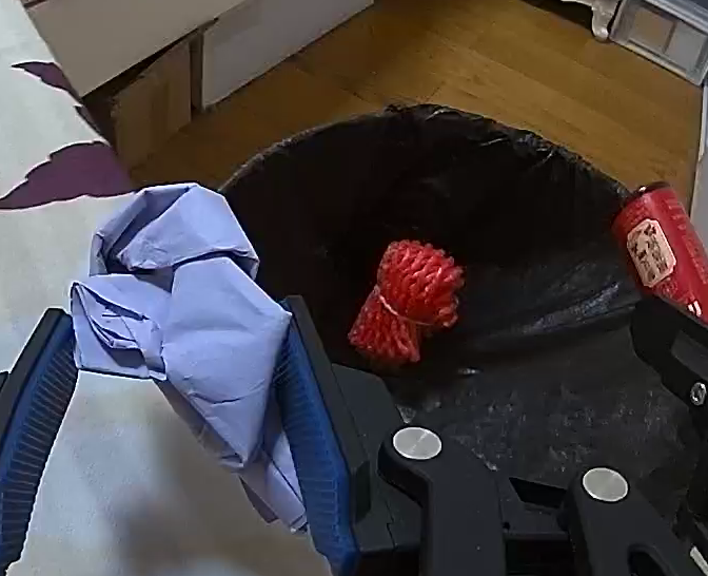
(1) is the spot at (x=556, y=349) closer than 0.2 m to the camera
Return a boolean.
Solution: False
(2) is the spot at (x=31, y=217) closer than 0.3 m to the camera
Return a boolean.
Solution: True
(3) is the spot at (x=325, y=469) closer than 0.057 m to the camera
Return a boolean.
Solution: False
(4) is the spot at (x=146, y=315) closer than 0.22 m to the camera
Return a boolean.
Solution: True
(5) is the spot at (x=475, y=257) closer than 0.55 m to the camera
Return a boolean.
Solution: True
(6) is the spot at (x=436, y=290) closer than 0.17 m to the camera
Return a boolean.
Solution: False
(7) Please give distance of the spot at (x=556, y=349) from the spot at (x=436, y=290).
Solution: 0.082 m.
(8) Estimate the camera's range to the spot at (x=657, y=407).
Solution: 0.307 m.
